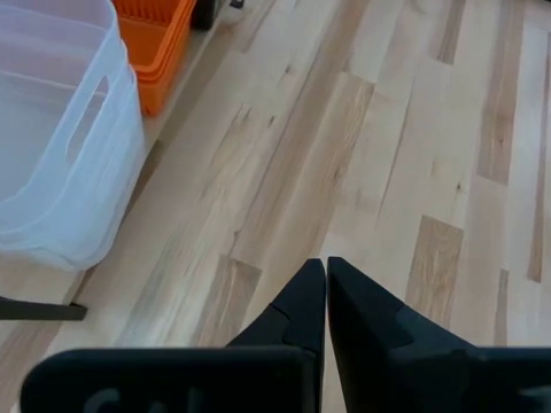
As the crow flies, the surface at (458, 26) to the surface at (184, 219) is 18.2 in.
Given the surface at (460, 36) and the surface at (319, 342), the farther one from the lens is the surface at (460, 36).
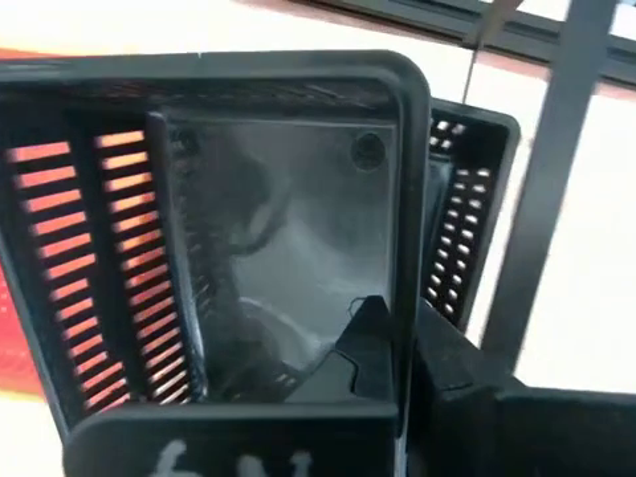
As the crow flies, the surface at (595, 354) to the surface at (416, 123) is 11.2 in.
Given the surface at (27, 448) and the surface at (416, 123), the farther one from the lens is the surface at (27, 448).
